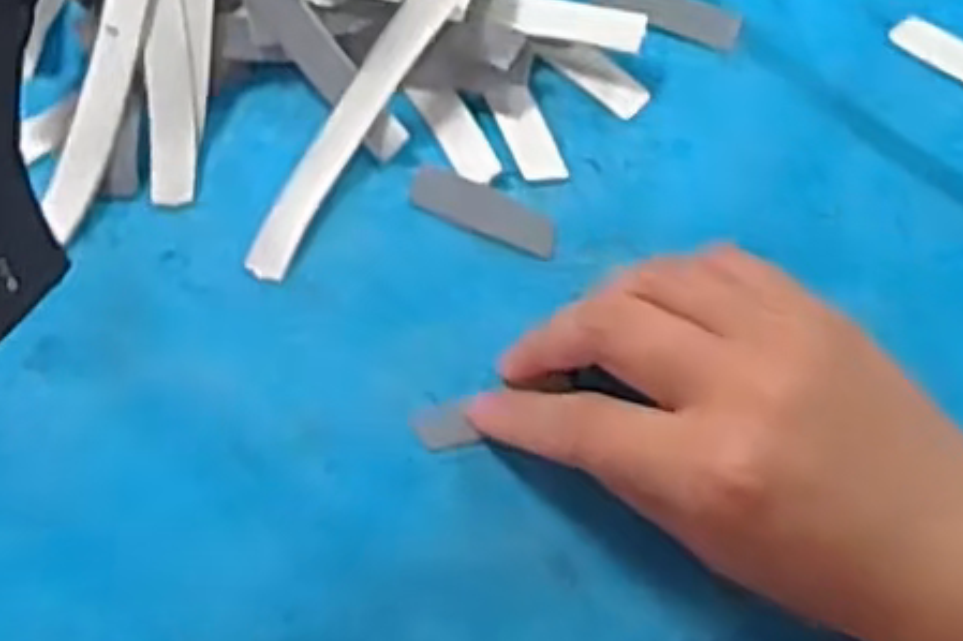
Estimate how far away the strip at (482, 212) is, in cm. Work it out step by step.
Opposite edges: (410, 182), (555, 240)
Real size ~ 4.7 cm
Size in pixels = sqrt((555 - 410)**2 + (240 - 182)**2) = 156 px
Focal length ~ 1330 px
Depth = focal length * real size / size in pixels = 1330 * 4.7 / 156 = 40.1 cm
